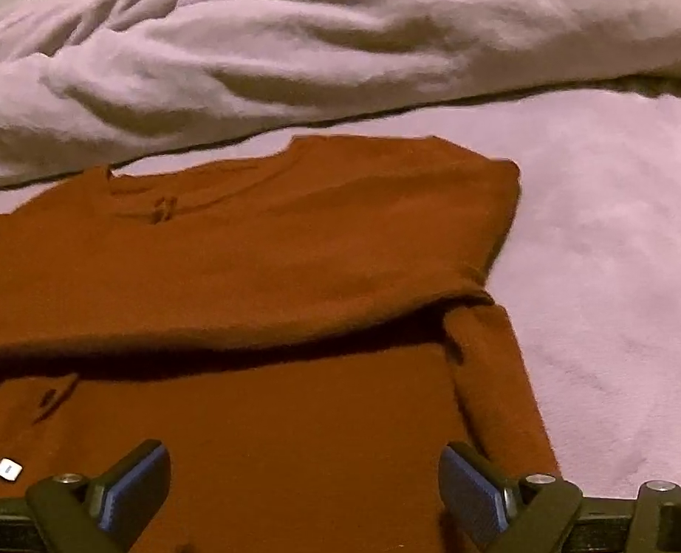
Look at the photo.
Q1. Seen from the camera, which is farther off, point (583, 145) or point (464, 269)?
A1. point (583, 145)

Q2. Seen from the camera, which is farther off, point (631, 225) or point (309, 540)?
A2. point (631, 225)

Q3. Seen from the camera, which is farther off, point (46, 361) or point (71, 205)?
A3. point (71, 205)

